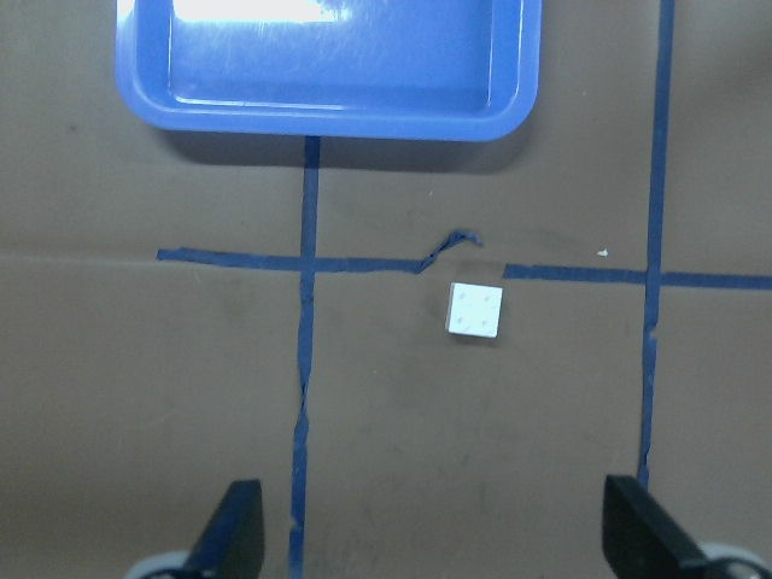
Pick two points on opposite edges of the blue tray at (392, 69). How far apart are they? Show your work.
Real span ≈ 26.2 cm
Opposite edges: (116, 70), (537, 70)
Span in pixels = 537 − 116 = 421 px
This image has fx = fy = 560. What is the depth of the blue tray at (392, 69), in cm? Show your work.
Depth = focal length × real span / span in pixels = 560 × 26.2 / 421 = 34.9 cm
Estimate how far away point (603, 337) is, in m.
0.376
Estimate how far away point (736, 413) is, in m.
0.380
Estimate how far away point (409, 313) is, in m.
0.372
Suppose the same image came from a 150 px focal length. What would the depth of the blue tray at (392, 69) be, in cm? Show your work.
Depth = focal length × real span / span in pixels = 150 × 26.2 / 421 = 9.3 cm
